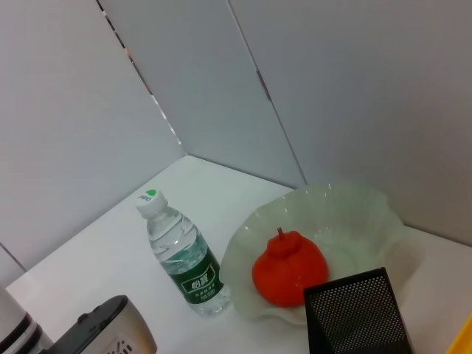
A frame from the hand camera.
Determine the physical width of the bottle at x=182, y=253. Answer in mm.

59

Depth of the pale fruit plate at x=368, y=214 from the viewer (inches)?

21

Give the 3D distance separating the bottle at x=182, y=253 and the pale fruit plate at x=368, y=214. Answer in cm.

22

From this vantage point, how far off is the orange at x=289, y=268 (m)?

0.50

